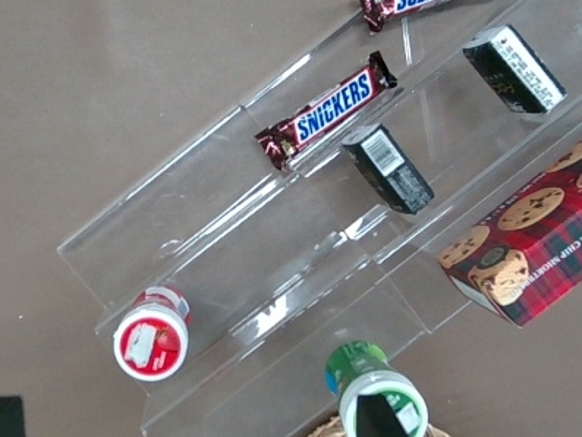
Q: Is the spot at pixel [98, 280] more in the foreground than the spot at pixel [502, 35]? Yes or no?
A: No
Q: what is distance of the spot at pixel [480, 164] to the camera
I need it in centimetres.
A: 59.0
Q: I'd like the distance from the camera to the spot at pixel [368, 113]. I need it in centimetres.
A: 53.0
Q: i need the depth for the spot at pixel [515, 60]
I need it in centimetres.
A: 43.7
